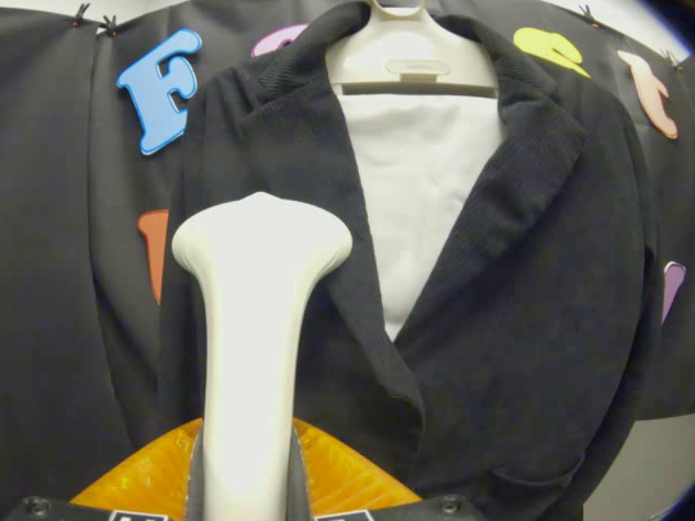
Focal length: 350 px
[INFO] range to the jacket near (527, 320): 209 mm
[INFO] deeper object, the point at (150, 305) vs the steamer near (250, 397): the point at (150, 305)
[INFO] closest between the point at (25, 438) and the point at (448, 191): the point at (448, 191)
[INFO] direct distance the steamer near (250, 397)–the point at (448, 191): 185 mm
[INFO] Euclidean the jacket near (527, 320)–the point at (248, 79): 278 mm
